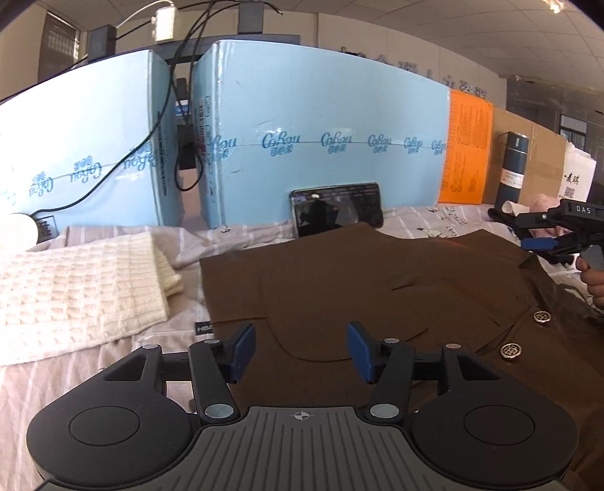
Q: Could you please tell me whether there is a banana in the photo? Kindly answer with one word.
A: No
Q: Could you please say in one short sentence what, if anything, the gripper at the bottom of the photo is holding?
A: The gripper's jaws are open and do not appear to be holding anything.
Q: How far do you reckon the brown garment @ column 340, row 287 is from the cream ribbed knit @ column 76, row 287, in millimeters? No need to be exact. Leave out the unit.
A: 251
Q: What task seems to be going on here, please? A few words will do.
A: Handling or folding clothes
